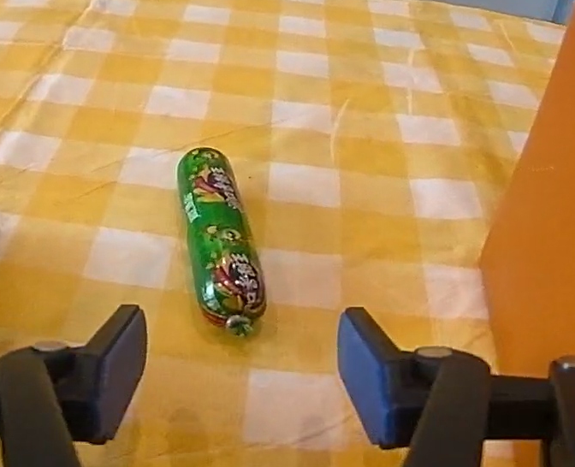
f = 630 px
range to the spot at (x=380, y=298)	0.229 metres
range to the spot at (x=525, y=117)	0.340 metres
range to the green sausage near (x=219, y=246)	0.209 metres
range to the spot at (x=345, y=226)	0.255 metres
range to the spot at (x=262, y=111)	0.309 metres
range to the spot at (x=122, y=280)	0.219 metres
